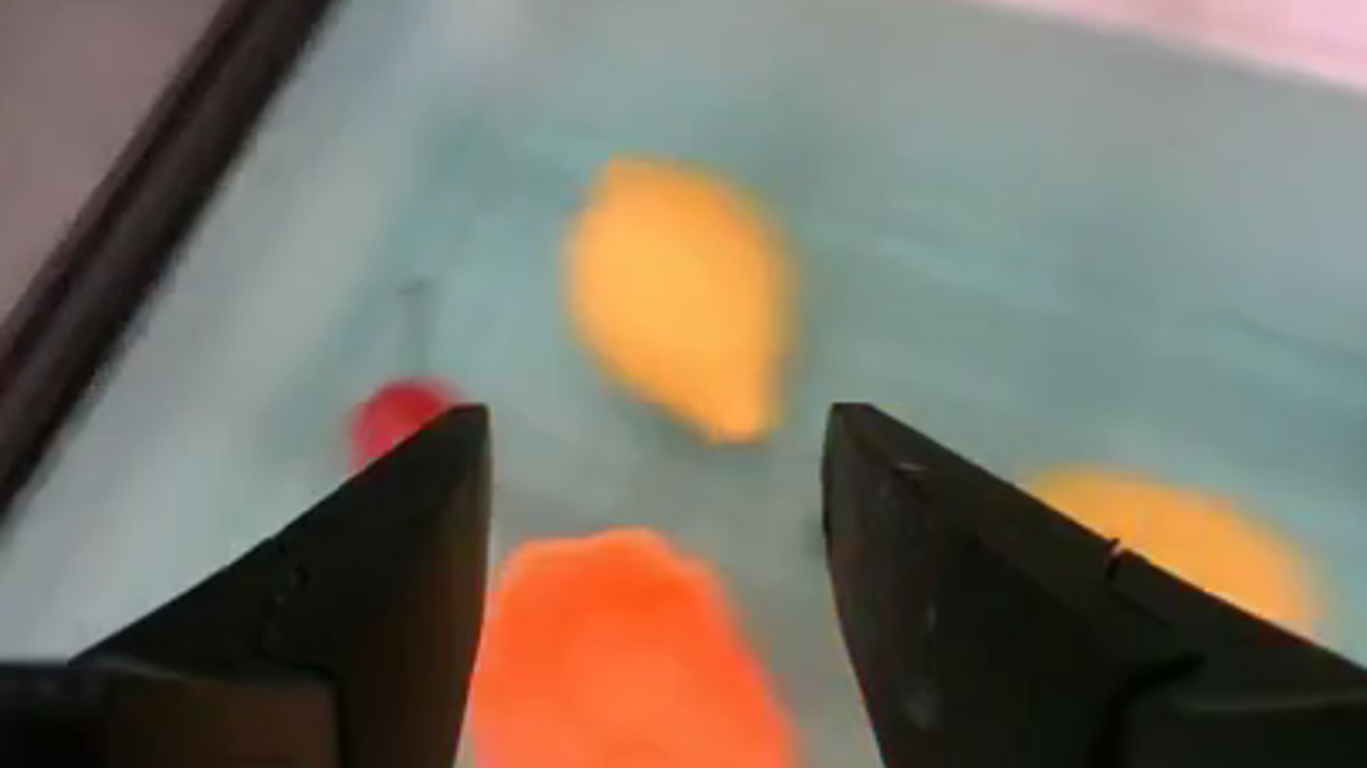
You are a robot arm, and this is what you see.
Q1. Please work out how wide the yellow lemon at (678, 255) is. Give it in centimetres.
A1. Around 4.3 centimetres, I'd say.

